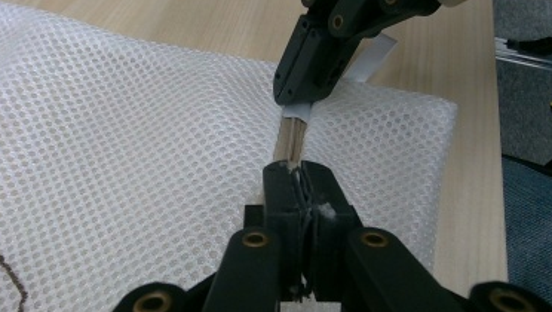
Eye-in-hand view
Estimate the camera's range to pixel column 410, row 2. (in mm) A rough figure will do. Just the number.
98
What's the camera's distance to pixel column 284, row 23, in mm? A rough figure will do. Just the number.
196
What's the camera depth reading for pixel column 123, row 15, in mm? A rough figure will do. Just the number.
190
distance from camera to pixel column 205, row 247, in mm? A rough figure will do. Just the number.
131
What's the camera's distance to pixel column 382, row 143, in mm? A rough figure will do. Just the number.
151
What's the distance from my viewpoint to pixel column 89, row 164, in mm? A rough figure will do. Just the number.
143
